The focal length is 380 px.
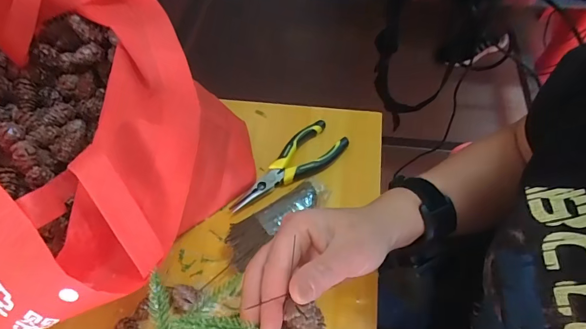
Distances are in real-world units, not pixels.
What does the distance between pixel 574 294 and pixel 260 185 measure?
30.4 centimetres

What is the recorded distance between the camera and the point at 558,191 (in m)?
0.226

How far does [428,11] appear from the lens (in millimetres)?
733

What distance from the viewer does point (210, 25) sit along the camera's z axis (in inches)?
29.57

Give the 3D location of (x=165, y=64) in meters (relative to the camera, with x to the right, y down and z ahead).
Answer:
(-0.125, -0.098, 0.371)

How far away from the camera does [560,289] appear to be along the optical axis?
0.207m

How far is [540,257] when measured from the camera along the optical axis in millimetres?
221

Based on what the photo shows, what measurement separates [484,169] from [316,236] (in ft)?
0.568

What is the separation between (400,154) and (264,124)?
0.522m

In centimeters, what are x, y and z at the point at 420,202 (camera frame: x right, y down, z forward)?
(10.1, 3.0, 30.0)

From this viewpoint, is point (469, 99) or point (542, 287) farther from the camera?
point (469, 99)

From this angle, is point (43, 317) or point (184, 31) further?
point (184, 31)

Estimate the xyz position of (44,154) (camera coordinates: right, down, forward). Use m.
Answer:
(-0.253, -0.010, 0.385)

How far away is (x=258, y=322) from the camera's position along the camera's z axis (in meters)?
0.212

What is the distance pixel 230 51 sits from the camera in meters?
0.830

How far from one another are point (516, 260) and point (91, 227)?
0.293 metres

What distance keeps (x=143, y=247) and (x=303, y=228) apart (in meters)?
0.126

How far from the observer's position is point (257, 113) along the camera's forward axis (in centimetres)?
51.4

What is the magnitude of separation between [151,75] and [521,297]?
35.0cm

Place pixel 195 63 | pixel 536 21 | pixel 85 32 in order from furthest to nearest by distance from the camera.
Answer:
pixel 536 21 > pixel 195 63 > pixel 85 32

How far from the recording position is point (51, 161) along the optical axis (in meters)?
0.380

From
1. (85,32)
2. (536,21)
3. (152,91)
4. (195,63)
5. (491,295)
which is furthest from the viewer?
(536,21)

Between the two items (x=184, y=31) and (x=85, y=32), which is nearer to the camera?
(x=85, y=32)
